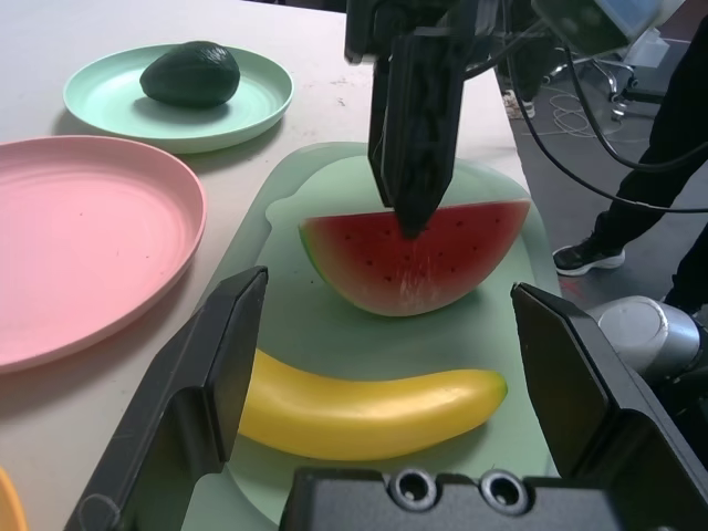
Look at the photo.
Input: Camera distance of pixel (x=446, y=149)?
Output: 17.5cm
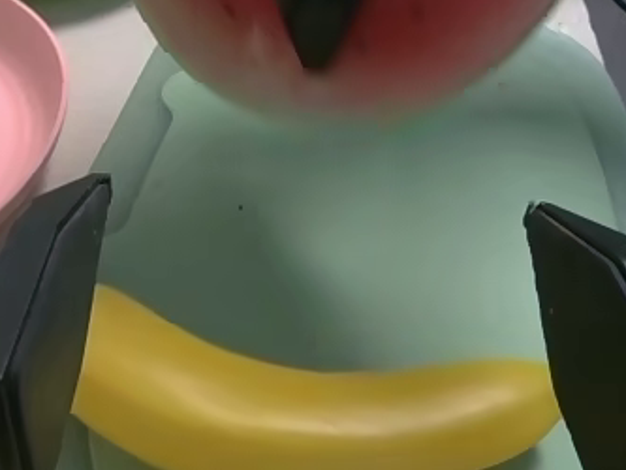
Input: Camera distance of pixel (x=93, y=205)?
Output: 11.2cm
